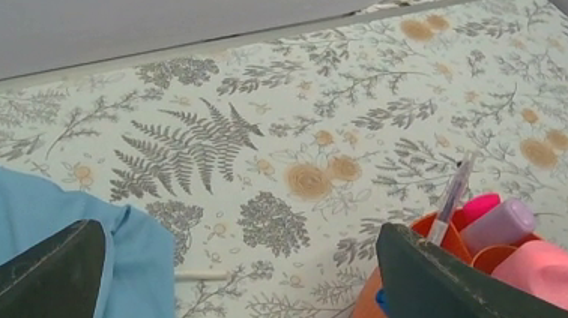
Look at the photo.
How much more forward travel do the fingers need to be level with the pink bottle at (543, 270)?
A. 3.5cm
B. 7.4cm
B
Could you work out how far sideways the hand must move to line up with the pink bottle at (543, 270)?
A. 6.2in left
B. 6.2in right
B
